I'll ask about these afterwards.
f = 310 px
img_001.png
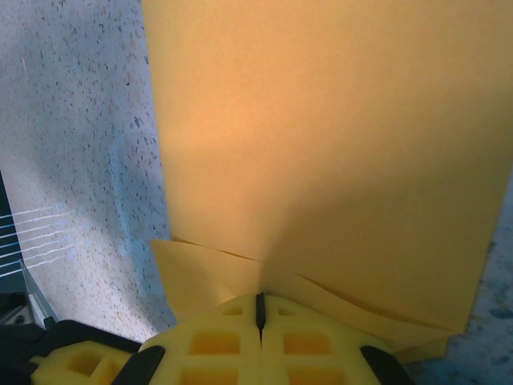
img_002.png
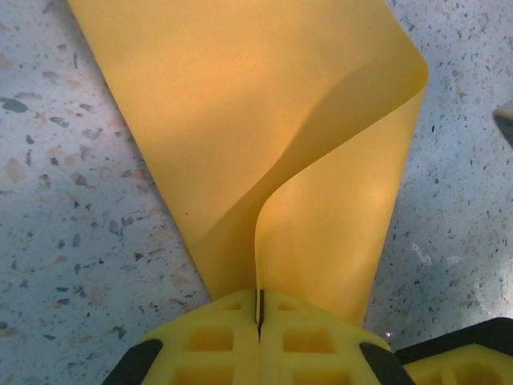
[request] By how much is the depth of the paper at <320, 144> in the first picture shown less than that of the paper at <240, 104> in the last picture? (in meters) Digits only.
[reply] 0.020
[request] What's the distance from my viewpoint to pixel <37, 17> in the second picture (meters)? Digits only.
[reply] 0.072
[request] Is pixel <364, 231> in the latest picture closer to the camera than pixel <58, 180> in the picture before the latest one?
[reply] Yep.
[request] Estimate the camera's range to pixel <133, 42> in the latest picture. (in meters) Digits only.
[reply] 0.078
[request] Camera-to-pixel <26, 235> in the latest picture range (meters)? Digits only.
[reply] 0.073
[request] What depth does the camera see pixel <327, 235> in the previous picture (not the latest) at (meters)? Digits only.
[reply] 0.073
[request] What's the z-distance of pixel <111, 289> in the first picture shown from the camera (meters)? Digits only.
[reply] 0.209
